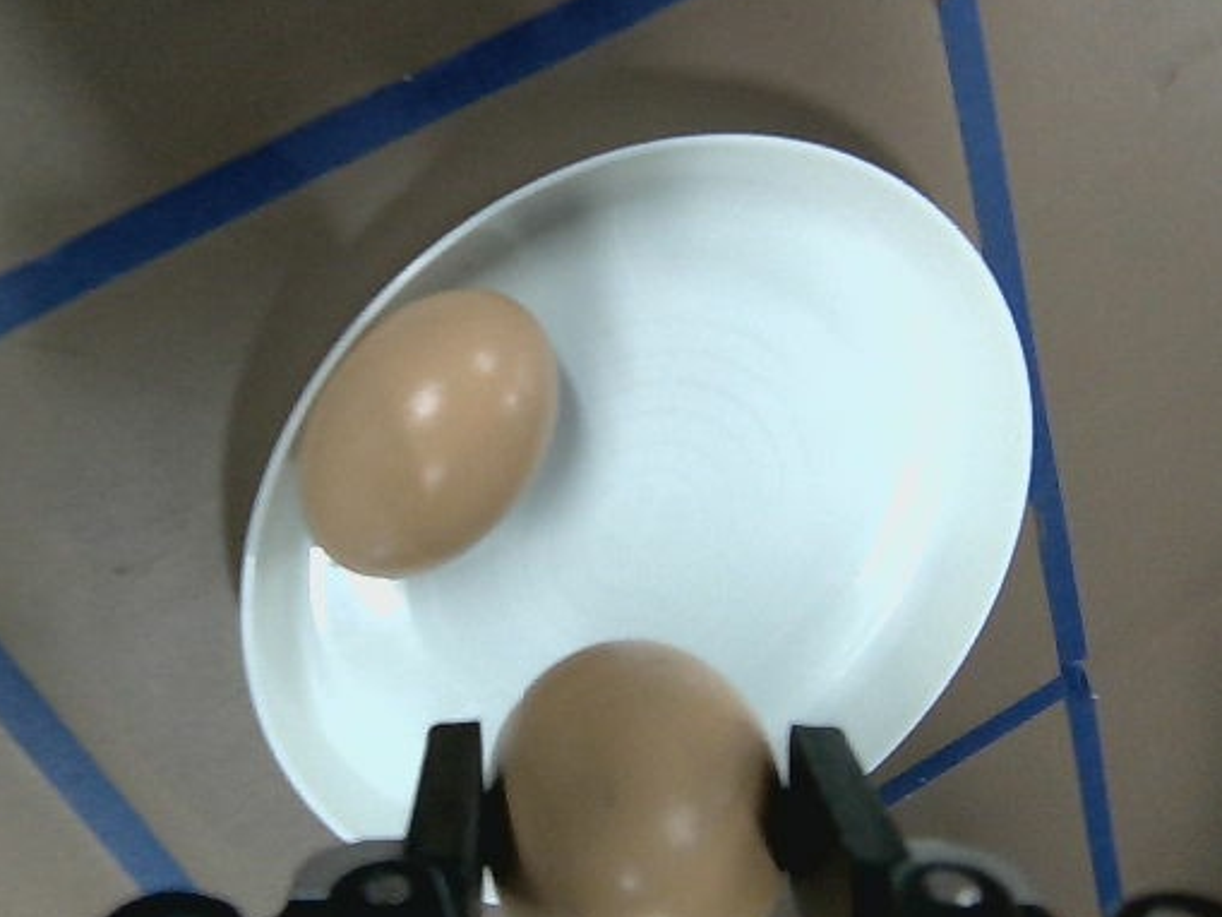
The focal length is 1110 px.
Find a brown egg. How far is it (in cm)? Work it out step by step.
Pixel: (639, 884)
Opposite edges: (510, 820), (762, 820)
Span in pixels = 762 - 510 = 252 px
Actual span ≈ 3.2 cm
Depth = focal length × actual span / span in pixels = 1110 × 3.2 / 252 = 14.1 cm
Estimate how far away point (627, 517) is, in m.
0.250
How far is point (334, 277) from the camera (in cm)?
21.2
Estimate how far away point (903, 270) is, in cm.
24.2
